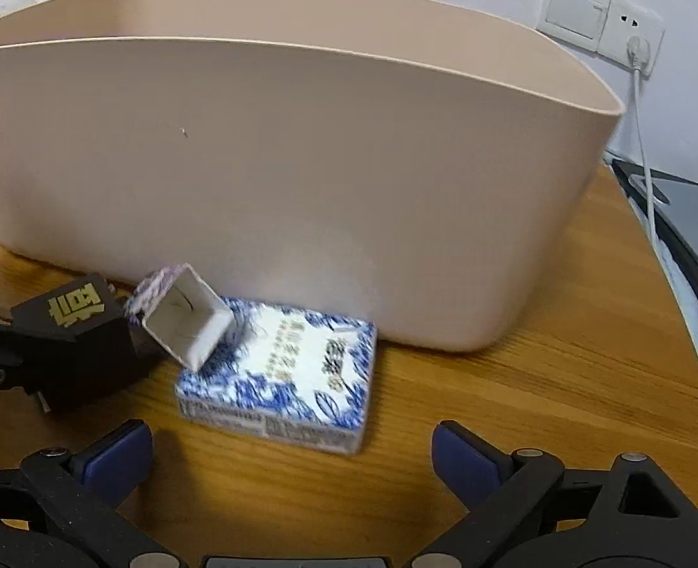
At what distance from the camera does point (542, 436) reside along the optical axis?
180 millimetres

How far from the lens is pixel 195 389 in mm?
151

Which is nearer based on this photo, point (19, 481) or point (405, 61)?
point (19, 481)

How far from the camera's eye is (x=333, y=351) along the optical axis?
6.62 inches

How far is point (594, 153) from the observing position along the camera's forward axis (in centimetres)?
13.3

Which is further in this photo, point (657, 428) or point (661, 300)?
point (661, 300)

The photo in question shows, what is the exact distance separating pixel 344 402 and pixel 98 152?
121 millimetres

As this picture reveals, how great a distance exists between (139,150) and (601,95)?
6.62 inches

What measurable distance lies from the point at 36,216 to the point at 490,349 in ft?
0.70

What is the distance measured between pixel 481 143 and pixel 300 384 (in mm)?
95

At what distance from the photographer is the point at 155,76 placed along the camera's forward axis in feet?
0.41

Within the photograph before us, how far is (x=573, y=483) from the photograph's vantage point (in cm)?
8.4

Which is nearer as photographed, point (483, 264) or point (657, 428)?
point (483, 264)

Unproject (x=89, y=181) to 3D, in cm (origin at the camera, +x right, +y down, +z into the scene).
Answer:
(-9.5, -4.0, 15.7)

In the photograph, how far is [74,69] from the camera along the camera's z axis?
0.12 metres

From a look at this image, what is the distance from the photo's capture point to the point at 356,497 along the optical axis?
0.15 metres

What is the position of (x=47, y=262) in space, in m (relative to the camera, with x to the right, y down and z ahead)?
(-0.147, -0.013, 0.202)

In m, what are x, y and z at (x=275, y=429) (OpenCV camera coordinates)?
(-0.024, 0.049, 0.156)

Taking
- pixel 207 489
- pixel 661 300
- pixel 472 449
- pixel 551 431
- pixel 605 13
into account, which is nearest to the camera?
pixel 472 449

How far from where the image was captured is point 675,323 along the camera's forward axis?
256mm

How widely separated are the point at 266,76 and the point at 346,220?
5.3 cm

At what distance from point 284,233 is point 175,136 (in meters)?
0.05

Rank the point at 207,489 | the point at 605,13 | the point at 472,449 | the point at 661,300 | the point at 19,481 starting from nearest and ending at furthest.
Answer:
the point at 19,481, the point at 472,449, the point at 207,489, the point at 661,300, the point at 605,13
